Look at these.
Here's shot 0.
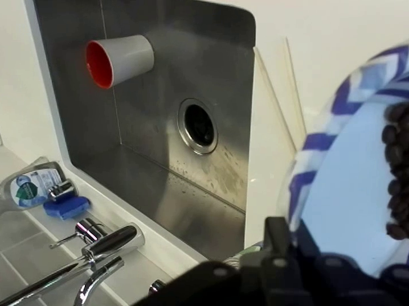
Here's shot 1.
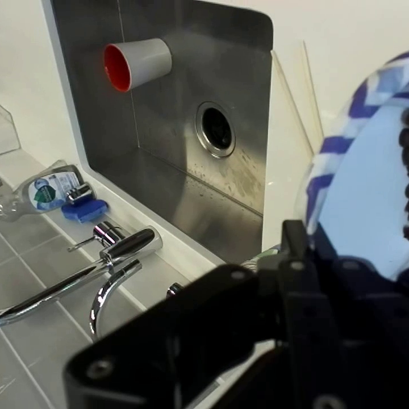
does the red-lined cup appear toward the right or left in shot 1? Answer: Left.
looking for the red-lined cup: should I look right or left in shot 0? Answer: Left.
